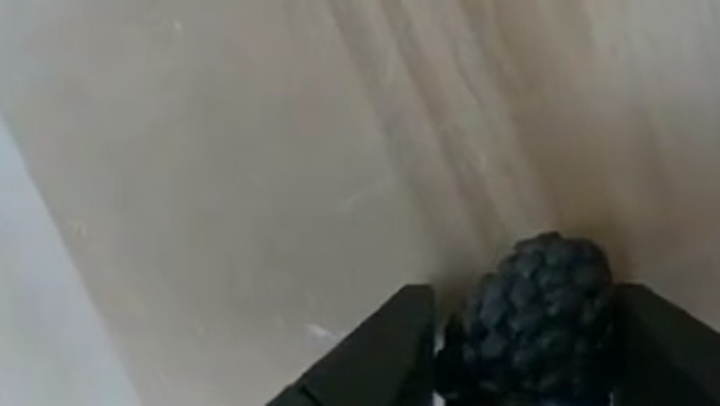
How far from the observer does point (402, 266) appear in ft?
0.363

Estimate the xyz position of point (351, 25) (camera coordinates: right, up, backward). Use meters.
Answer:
(-0.001, 0.023, -0.104)

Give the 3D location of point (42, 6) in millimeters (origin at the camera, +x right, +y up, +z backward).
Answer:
(-41, 26, -108)

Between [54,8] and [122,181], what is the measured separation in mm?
24

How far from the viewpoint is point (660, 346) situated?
8.2cm

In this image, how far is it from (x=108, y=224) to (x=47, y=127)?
0.015 m

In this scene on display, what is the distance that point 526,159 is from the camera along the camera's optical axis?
0.344 ft

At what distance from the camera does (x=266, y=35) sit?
105 mm

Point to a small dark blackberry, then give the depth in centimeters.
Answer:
(529, 344), 9.5 centimeters

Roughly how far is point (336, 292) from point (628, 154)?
0.147 feet

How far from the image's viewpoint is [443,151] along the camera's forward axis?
106 mm

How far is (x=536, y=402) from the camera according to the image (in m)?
0.094

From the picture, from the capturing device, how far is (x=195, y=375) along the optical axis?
11.8 cm

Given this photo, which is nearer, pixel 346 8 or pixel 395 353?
pixel 395 353

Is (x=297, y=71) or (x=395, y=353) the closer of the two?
(x=395, y=353)

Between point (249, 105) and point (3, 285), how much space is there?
0.044 meters

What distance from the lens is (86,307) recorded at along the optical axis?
0.118 m
